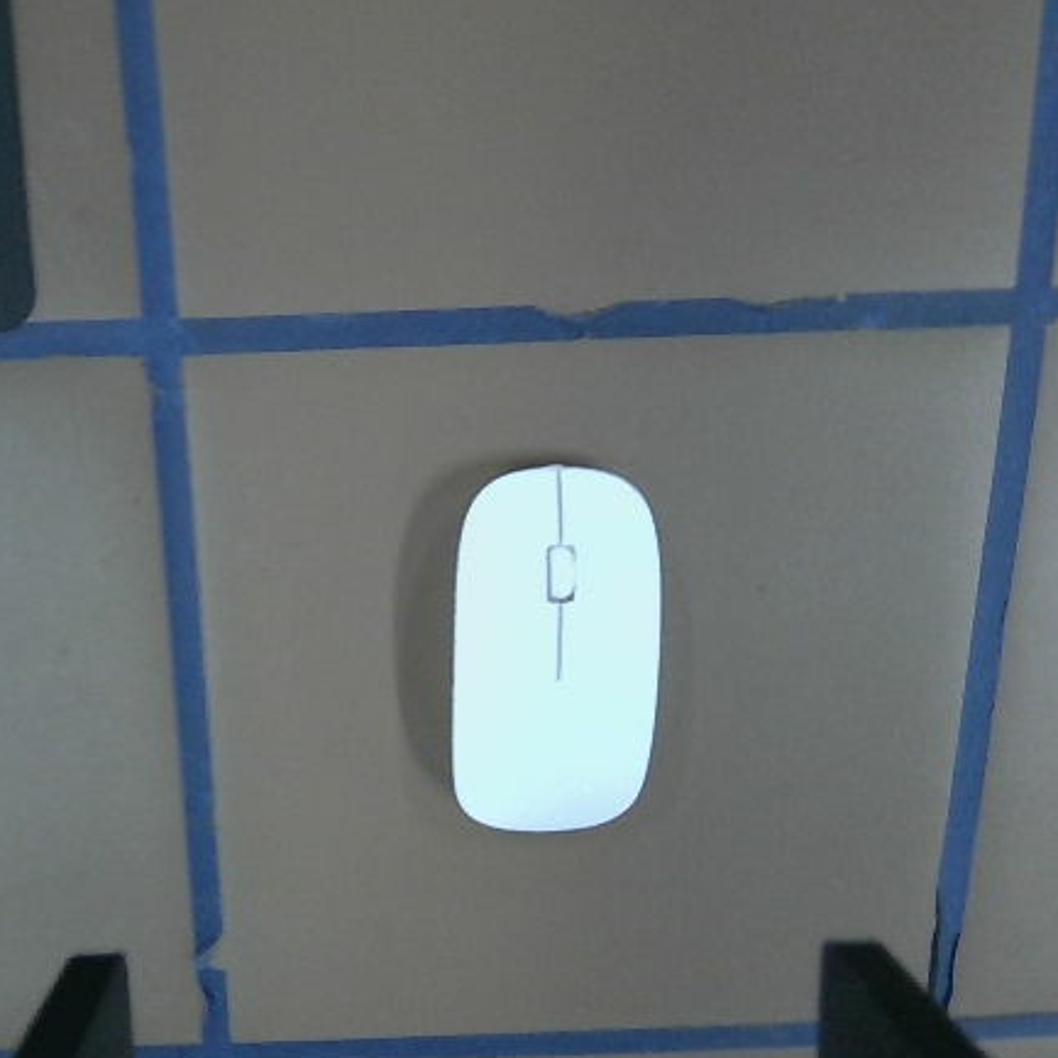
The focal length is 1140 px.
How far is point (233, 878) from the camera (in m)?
0.365
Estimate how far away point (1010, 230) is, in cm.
30.8
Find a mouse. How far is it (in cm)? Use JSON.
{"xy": [560, 548], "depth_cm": 32.1}
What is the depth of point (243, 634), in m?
0.340
